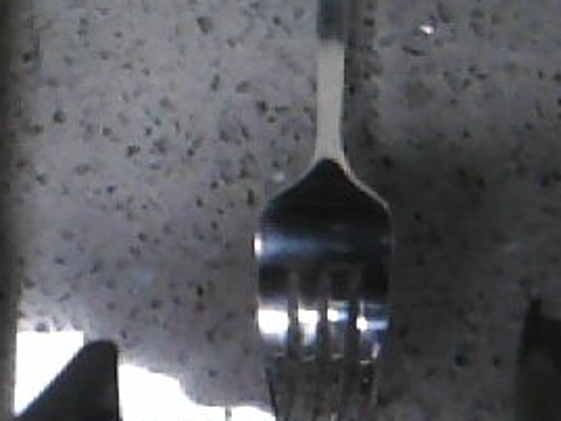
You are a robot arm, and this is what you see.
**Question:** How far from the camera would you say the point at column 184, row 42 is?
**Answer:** 193 millimeters.

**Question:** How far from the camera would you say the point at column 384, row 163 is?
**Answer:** 193 millimeters.

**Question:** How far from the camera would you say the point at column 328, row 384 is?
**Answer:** 191 millimeters.

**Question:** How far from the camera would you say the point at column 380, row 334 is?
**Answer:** 187 millimeters.

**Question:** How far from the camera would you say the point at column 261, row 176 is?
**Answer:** 194 millimeters.

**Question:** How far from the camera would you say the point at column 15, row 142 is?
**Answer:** 195 millimeters.

